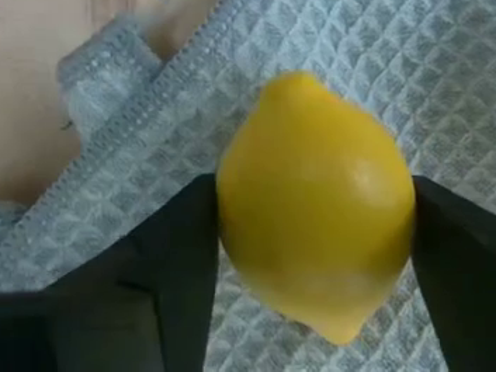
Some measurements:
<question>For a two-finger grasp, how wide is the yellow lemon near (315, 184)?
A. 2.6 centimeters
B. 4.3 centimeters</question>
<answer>B. 4.3 centimeters</answer>
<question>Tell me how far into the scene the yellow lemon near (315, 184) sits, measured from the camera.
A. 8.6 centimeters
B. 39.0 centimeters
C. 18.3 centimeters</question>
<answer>A. 8.6 centimeters</answer>
